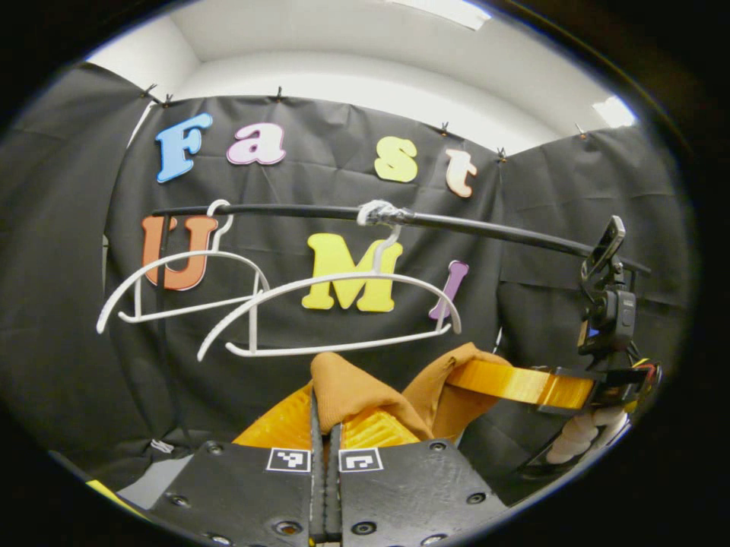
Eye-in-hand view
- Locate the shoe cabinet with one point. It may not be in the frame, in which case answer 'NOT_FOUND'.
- NOT_FOUND
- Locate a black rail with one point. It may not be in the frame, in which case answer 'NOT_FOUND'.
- [450, 222]
